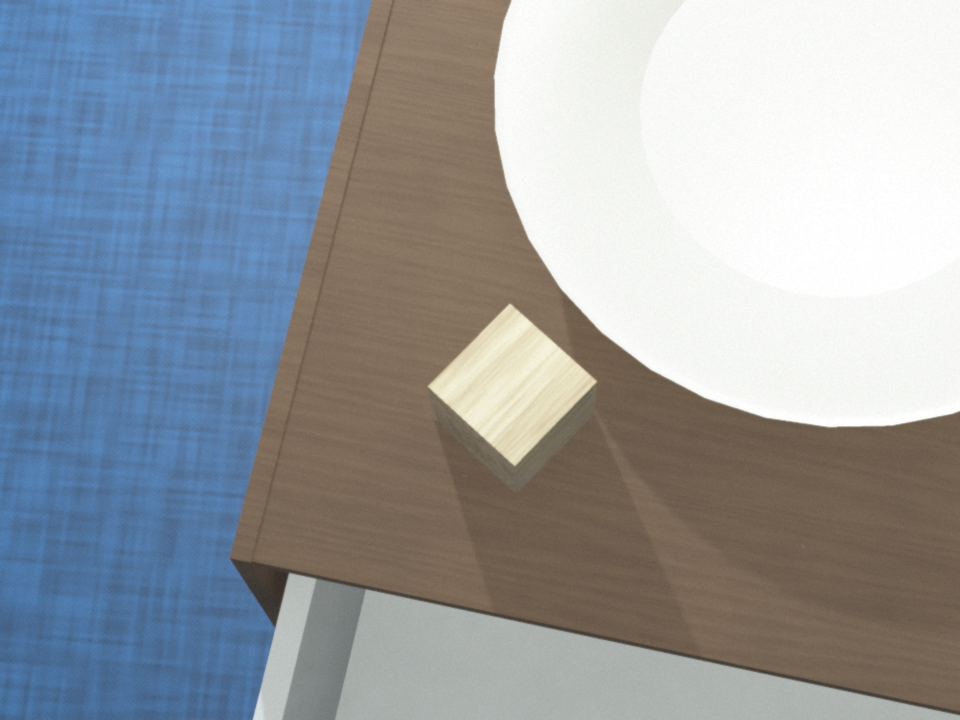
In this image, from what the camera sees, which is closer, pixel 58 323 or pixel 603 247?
pixel 603 247

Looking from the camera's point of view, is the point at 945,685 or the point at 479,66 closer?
the point at 945,685

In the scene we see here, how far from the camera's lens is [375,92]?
0.65 m

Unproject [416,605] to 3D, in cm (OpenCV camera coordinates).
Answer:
(-2.2, 8.3, 76.3)

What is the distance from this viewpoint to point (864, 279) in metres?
0.62

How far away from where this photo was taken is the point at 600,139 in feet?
2.07

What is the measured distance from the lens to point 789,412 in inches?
23.46

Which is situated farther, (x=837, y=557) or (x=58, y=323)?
(x=58, y=323)

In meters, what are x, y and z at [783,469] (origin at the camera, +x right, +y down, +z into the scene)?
(0.082, 0.030, 0.610)

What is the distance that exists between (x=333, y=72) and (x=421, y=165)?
0.38 metres

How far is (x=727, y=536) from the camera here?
60.5 cm

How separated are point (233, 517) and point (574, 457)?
1.190 feet

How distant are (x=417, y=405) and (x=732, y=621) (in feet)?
0.34

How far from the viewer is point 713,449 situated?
2.010ft

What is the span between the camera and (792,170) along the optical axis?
631mm

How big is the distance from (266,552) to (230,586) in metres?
0.34

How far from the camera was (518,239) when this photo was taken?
632 mm
